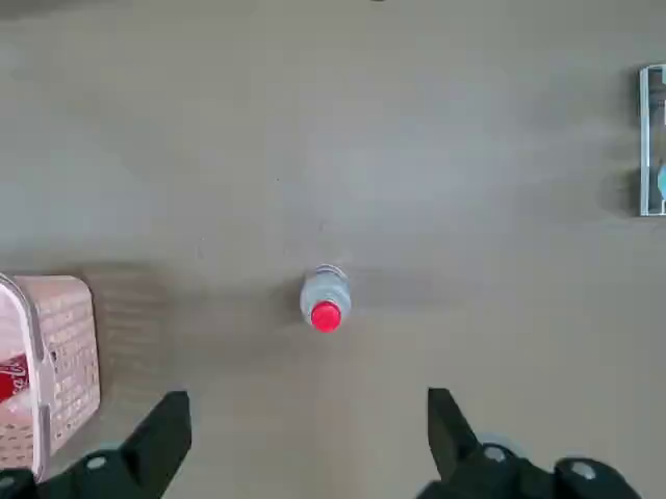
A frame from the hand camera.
Pixel column 336, row 264 is how far from the camera, in millimetres? Answer: 638
Pixel column 630, row 36 is how far from the camera, in millimetres? Answer: 605
Pixel column 418, row 322 is how far from the camera, in millimetres? Answer: 645
Pixel column 501, row 112 is how far from the camera, in millimetres? Answer: 617
Pixel column 341, row 149 is how far from the camera, in millimetres? Answer: 623
Pixel column 556, row 305 is how far from the camera, in millimetres? Answer: 642
If you measured straight from pixel column 521, row 274 to pixel column 501, row 112 with a ruler, what would you get, in millimetres? Answer: 256
